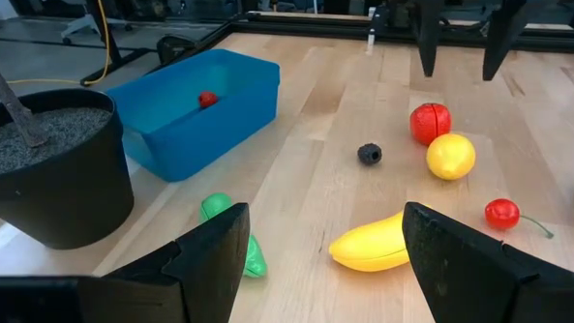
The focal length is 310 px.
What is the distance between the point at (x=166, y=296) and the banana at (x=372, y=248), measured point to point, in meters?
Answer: 0.187 meters
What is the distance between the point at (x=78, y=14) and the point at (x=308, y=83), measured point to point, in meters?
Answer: 4.260 meters
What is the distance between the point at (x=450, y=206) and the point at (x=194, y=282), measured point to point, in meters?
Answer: 0.273 meters
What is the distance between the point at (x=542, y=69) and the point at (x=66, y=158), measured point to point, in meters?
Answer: 0.648 meters
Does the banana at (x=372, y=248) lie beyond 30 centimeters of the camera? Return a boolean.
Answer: false
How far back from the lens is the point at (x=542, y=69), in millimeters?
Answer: 495 millimeters
